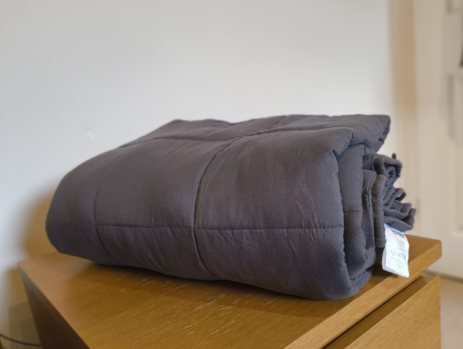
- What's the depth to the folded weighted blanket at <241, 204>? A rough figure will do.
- 0.60 meters
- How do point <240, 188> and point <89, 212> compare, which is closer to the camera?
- point <240, 188>
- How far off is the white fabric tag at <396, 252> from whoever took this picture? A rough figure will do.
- 0.65 meters
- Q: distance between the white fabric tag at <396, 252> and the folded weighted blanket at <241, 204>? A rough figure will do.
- 0.22 meters
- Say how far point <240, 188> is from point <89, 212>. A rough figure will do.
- 0.27 meters
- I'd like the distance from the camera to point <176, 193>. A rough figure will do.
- 0.66 meters
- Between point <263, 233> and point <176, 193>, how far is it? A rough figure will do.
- 0.14 meters
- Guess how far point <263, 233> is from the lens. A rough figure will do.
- 0.59 meters
